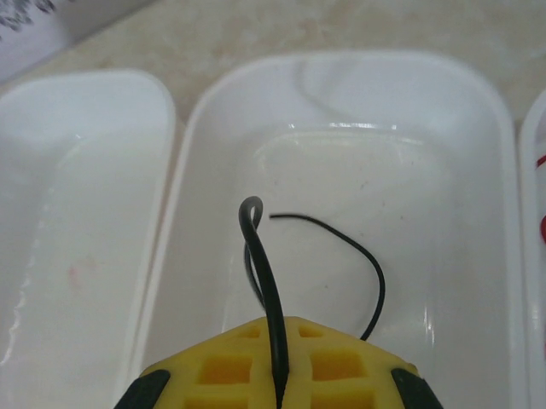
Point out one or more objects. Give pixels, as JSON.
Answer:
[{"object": "black cable", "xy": [267, 281]}]

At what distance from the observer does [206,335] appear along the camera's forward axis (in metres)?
0.209

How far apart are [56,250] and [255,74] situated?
0.207m

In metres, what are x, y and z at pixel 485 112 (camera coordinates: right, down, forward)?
(0.102, -0.046, 0.160)

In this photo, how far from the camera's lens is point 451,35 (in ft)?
0.788

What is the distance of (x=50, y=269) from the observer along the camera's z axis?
0.260m

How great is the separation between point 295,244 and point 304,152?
0.065 meters

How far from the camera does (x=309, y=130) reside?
9.30 inches

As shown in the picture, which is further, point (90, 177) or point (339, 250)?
point (90, 177)

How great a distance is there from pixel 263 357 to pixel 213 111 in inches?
6.32

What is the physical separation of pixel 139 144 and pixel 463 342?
261 millimetres

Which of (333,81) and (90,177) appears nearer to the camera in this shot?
(333,81)

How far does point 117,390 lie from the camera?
156 millimetres

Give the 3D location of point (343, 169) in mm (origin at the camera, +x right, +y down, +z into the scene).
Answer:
(47, -26, 227)

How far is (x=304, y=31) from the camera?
272 mm

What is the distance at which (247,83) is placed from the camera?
0.198 meters

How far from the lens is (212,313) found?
21.3 cm

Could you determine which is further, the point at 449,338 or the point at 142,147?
the point at 142,147
